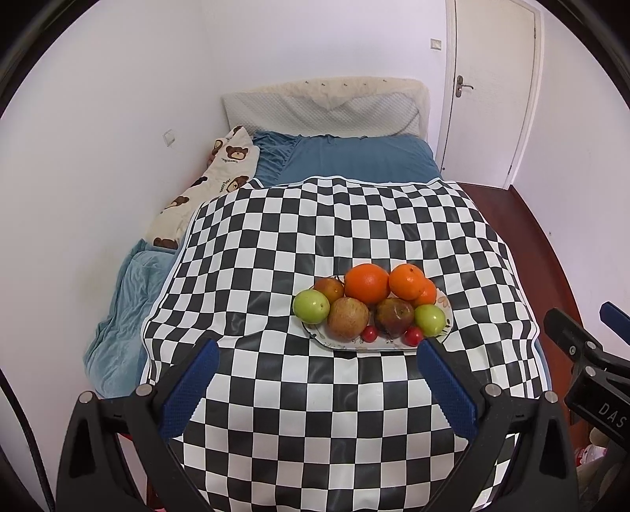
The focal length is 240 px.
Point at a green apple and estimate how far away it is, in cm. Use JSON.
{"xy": [311, 306], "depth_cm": 35.5}
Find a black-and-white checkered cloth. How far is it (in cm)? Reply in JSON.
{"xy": [296, 423], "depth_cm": 29.7}
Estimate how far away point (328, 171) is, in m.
1.299
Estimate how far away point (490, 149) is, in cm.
153.2
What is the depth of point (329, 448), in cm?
27.8
